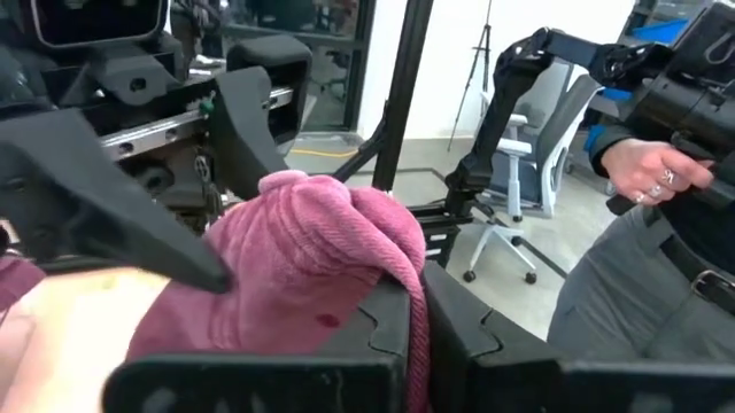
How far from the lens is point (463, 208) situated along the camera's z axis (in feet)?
3.018

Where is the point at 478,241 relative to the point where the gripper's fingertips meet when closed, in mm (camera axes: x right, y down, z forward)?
(679, 184, 2280)

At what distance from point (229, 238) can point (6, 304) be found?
464 mm

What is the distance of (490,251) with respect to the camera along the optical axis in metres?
2.322

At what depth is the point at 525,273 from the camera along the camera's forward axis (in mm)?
2179

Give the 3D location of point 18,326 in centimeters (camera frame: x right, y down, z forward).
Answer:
(-47.7, 15.8, 49.9)

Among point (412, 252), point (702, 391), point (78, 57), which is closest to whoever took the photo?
point (702, 391)

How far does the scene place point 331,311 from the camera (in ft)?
0.368

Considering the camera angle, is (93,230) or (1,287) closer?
(93,230)

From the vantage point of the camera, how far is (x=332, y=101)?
3.594 meters

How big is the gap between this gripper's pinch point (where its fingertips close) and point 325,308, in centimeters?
2.6

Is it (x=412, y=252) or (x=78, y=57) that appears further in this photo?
(x=78, y=57)

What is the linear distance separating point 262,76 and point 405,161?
326.9 cm

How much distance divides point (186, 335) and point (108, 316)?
0.525 m

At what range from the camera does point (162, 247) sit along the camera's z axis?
125 mm

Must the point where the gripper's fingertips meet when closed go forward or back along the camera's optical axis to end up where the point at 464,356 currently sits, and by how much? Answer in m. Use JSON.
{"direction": "back", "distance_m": 0.054}

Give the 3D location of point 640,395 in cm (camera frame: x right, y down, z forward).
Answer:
(2.5, 1.7, 3.5)

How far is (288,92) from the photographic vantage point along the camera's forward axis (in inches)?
8.70

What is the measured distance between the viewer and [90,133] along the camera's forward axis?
0.132m

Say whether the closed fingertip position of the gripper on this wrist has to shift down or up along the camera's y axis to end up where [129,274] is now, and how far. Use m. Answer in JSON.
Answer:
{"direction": "down", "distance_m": 0.089}

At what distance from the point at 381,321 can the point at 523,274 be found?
2.305m

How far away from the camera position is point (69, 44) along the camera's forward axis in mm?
151

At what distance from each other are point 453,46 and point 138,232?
346.2cm

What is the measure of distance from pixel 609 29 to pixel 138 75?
3845mm

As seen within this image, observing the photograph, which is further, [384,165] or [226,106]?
[384,165]

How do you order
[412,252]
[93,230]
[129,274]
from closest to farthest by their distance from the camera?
[412,252], [93,230], [129,274]

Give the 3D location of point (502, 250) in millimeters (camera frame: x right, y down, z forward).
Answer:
(833, 258, 2355)
